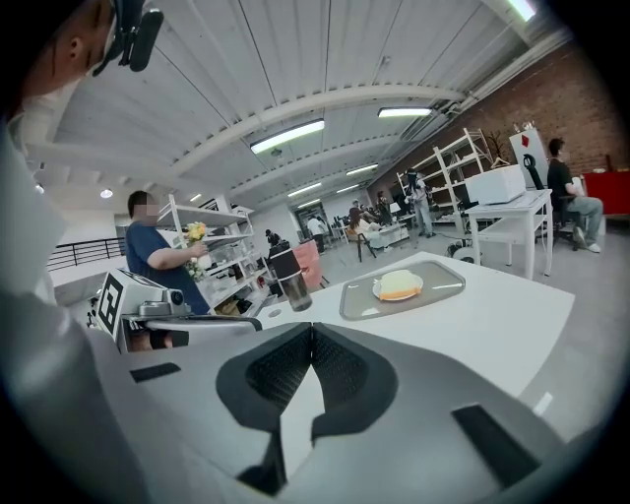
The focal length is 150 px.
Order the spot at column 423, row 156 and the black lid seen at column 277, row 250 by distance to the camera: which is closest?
black lid seen at column 277, row 250

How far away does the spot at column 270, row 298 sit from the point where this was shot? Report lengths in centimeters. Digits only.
283.6

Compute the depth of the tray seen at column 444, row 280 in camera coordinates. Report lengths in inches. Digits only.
16.6

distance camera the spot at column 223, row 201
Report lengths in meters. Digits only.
3.556

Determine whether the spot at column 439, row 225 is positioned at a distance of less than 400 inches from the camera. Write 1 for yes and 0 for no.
1

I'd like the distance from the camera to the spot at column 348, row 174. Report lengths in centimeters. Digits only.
535.7

